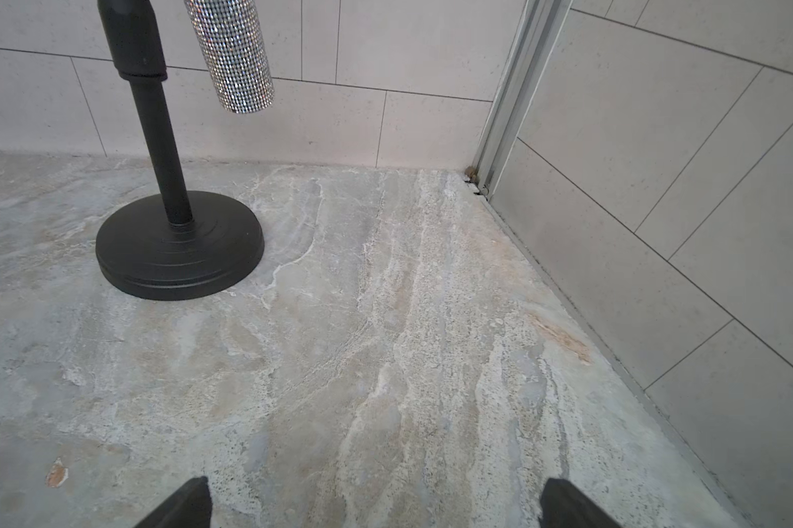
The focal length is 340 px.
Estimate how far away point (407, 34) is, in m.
0.364
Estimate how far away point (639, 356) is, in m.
0.298
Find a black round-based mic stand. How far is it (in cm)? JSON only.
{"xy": [180, 243], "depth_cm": 24.5}
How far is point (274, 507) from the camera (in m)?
0.161
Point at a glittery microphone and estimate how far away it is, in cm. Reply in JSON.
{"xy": [221, 6], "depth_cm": 19.2}
